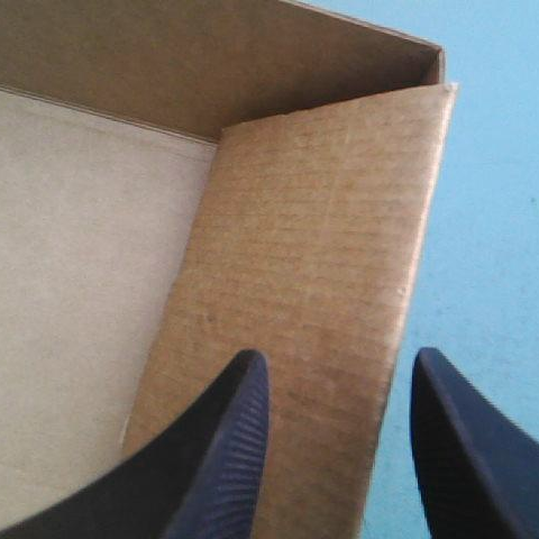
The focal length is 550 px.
**Question:** Is the box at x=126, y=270 found on the right side of the jaws from the camera's view? Reply YES or NO.
**Answer:** NO

**Question:** What is the projected distance from the fingertips to the box along the approach direction? A rough figure will do.
**Answer:** Roughly 0.11 metres ahead of the tips.

